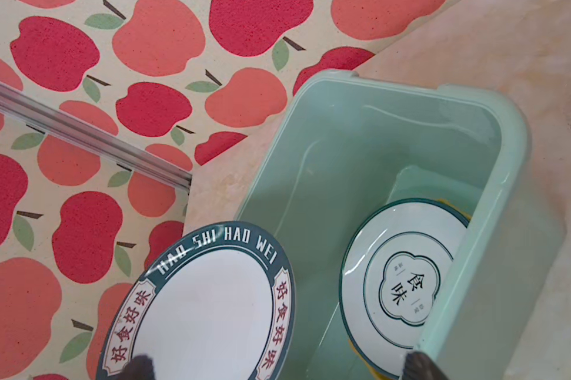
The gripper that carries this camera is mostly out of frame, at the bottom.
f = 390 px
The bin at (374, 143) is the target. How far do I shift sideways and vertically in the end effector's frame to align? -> The in-plane displacement from the gripper axis to the bin at (374, 143) amounts to 12.6 centimeters right and 12.4 centimeters down.
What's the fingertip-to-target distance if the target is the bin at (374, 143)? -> The bin is located 41.5 centimeters from the end effector's fingertips.
